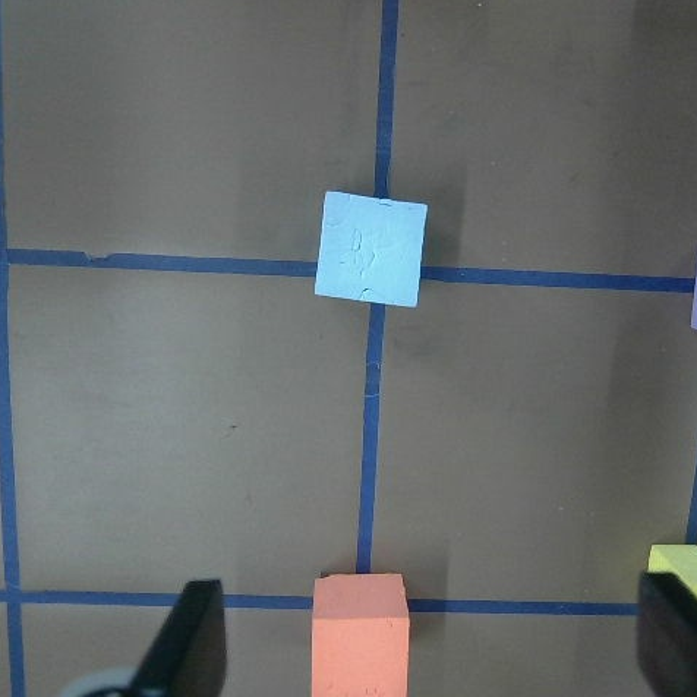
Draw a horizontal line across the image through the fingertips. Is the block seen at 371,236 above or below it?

Above.

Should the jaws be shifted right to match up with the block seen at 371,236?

No.

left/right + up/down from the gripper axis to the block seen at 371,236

0.6 in left / 3.7 in up.

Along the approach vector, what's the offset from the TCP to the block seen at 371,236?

Roughly 9.5 in.

